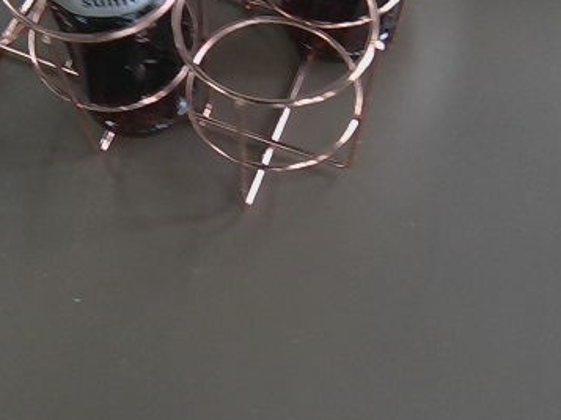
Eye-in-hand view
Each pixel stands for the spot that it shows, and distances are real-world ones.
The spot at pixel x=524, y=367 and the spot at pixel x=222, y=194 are 18 cm apart.
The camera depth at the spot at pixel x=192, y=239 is 39 cm.
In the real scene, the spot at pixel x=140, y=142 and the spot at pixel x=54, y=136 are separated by 5 cm, point to point.
